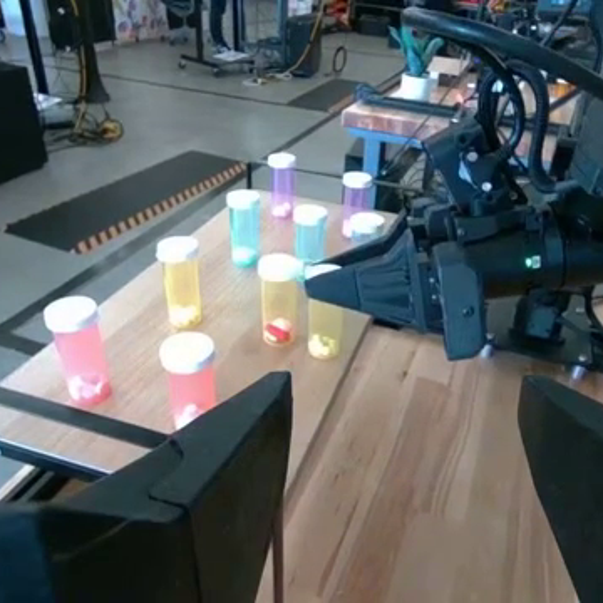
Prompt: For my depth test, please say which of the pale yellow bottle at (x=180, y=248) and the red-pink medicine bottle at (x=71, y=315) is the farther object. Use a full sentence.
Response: Between the pale yellow bottle at (x=180, y=248) and the red-pink medicine bottle at (x=71, y=315), the more distant from the lens is the pale yellow bottle.

